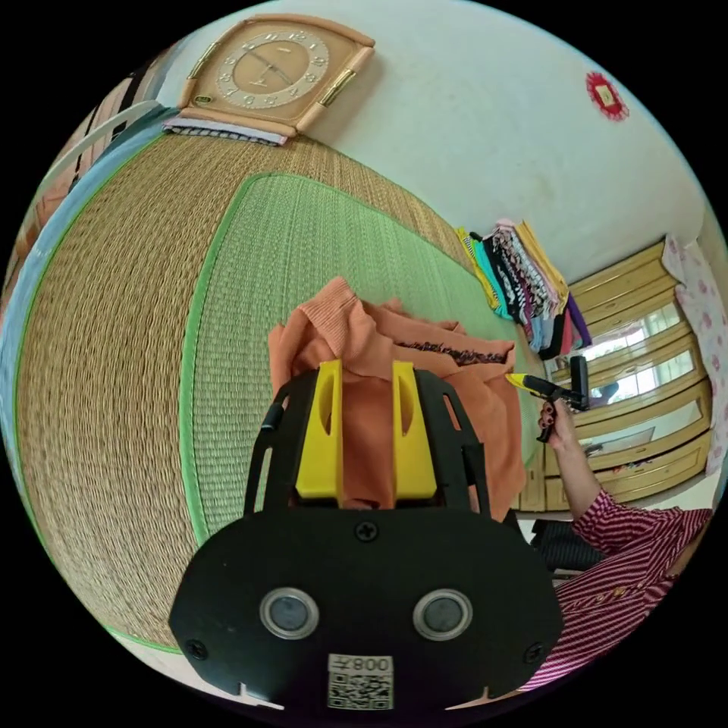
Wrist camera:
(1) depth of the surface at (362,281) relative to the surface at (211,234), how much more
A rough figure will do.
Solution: 161 millimeters
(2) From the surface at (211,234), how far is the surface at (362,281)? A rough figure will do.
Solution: 277 millimeters
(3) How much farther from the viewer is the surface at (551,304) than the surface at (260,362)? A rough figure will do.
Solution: 474 millimeters
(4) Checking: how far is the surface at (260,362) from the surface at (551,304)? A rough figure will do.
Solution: 1099 millimeters
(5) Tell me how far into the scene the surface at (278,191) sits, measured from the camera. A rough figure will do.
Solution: 322 millimeters
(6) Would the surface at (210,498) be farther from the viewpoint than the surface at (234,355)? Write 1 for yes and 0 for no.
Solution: 0
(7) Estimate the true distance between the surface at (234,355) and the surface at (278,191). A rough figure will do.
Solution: 365 millimeters
